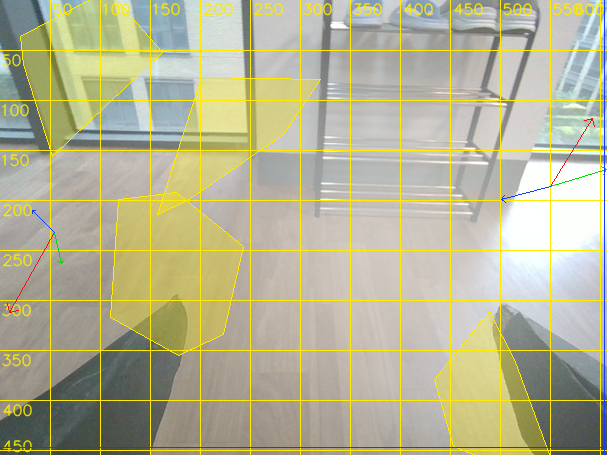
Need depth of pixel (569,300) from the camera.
837 millimetres

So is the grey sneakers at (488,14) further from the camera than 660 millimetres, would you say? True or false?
true

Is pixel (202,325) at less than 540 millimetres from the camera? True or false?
false

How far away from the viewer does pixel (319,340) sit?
743 millimetres

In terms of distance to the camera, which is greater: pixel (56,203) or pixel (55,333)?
pixel (56,203)

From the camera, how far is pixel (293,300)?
837 millimetres

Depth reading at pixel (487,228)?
1100 millimetres

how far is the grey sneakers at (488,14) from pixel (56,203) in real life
1397 millimetres

